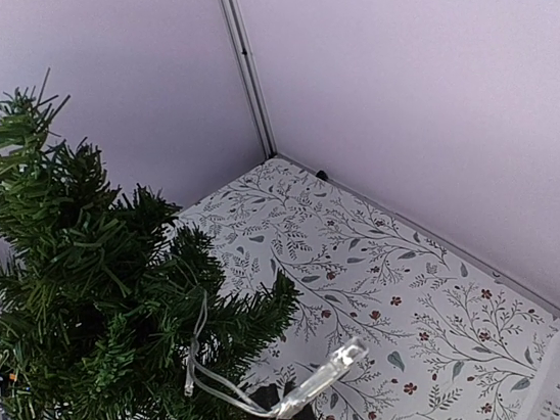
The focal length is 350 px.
Depth-wise, which is further back, the point at (287, 131) or the point at (0, 86)?
Answer:
The point at (287, 131).
Give an estimate of the distance between the point at (490, 296) and the point at (287, 131). I need it in millimetres. No need to be exact.
Answer:
584 mm.
hey which is further back, the point at (173, 350) or the point at (348, 137)
Answer:
The point at (348, 137).
Need depth of the point at (490, 296) from the camera. I need it in millimetres. No need to be exact.
Answer:
454 mm.
